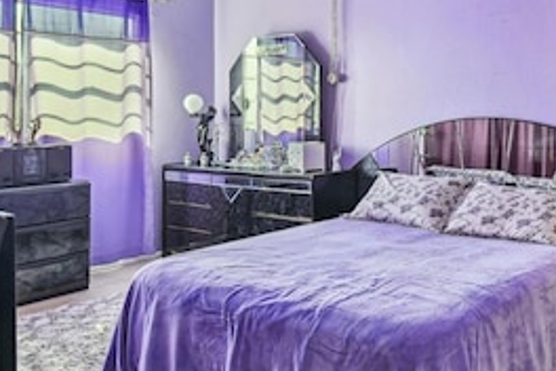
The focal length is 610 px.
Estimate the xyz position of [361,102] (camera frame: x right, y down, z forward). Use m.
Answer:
(0.67, -0.66, 4.78)

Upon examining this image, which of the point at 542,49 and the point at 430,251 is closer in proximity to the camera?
the point at 430,251

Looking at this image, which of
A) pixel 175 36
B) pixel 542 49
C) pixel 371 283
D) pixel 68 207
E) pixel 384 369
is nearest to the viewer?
pixel 384 369

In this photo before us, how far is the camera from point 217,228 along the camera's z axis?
17.0ft

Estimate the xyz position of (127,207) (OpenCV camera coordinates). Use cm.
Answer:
(-121, 15, 565)

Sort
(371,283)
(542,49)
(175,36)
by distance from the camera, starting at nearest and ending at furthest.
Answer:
(371,283), (542,49), (175,36)

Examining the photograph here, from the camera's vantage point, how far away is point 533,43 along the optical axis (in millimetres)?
3627

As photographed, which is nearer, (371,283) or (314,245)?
(371,283)

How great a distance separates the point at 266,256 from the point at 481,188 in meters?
1.41

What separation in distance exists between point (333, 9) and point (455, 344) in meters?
3.48

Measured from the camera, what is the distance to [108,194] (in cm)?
552

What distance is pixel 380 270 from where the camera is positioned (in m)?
2.67

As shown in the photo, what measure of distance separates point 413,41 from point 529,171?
1322 mm

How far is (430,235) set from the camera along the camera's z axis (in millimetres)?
3395

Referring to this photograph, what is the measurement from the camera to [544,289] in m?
2.48

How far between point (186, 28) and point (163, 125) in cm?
91

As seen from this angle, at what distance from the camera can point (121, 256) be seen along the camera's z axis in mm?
5649

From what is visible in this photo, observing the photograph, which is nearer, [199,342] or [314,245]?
[199,342]

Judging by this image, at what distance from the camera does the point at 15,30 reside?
4819mm

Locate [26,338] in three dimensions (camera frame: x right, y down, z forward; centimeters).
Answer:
(-136, 83, 401)

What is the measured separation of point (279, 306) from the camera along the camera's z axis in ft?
7.78

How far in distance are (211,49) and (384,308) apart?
430cm

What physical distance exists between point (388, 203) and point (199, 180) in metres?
1.99
